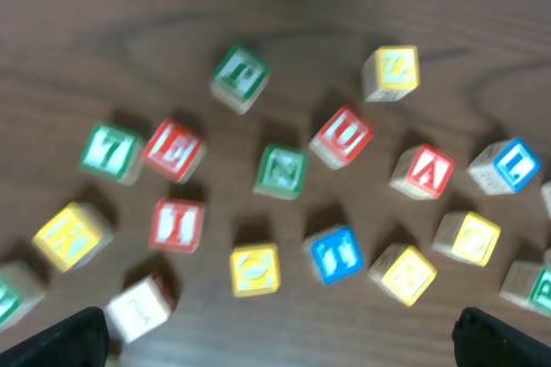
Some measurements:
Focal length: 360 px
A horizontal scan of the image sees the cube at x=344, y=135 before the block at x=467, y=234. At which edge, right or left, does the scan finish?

Right.

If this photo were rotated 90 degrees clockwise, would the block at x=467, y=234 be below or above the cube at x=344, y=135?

Below.

